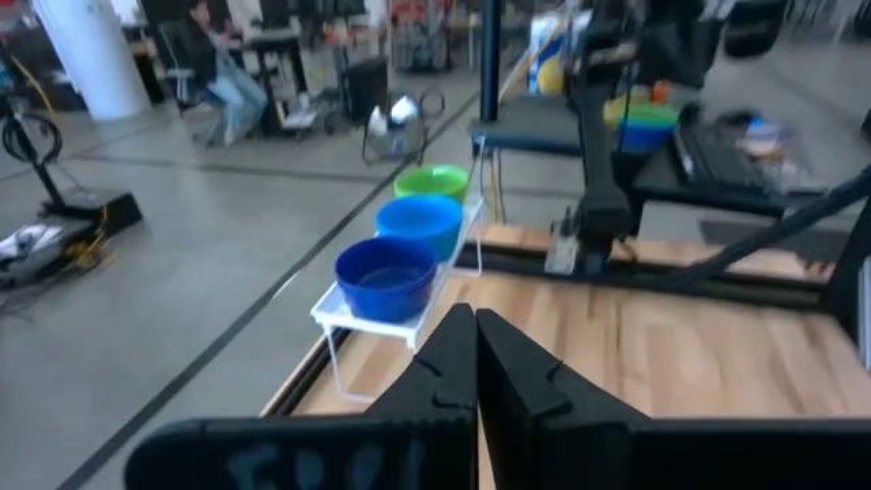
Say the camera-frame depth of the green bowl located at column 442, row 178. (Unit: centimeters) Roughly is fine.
76 centimeters or so.
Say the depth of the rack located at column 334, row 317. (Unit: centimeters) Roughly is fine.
51 centimeters or so.
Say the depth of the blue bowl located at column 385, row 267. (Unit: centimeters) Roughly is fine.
57 centimeters or so.
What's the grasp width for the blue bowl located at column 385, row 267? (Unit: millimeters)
About 113 millimeters, judging by the image.
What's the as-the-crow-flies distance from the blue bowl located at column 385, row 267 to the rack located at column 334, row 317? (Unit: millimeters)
About 99 millimeters, straight-line.
